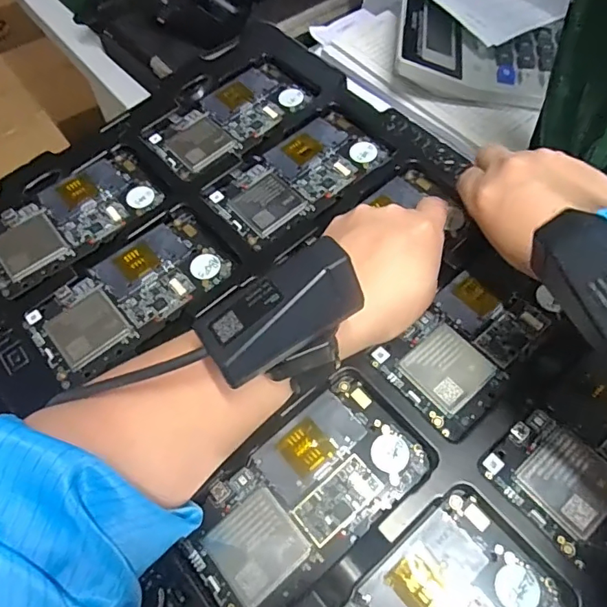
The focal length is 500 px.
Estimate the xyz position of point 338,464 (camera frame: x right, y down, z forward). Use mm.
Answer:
(19, 87, 268)

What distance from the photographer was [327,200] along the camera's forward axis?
35.3 cm

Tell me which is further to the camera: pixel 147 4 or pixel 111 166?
pixel 147 4

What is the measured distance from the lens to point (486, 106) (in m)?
0.42

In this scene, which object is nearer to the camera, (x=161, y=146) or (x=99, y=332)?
(x=99, y=332)

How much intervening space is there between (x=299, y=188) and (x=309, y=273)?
0.553ft

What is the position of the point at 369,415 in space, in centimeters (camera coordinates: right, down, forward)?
(3.7, 6.3, 28.0)

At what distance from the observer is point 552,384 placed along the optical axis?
0.28 metres

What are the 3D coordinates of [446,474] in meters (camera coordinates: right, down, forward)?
(0.074, 0.089, 0.260)

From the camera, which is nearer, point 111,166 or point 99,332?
point 99,332

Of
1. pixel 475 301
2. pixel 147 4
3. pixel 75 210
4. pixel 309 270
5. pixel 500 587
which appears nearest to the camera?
pixel 309 270

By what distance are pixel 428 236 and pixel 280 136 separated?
0.17 meters

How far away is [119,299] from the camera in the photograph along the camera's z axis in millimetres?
321

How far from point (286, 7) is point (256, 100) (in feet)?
0.70

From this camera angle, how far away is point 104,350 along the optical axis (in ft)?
1.00

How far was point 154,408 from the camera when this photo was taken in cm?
22.3

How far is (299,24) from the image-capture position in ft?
1.67

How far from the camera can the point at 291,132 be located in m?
0.38

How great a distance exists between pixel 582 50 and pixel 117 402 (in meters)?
0.30

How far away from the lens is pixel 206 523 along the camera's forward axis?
0.26m

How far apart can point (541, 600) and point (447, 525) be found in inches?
1.99

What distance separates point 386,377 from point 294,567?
0.364ft

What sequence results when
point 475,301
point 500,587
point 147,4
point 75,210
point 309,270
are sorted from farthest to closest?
1. point 147,4
2. point 75,210
3. point 475,301
4. point 500,587
5. point 309,270
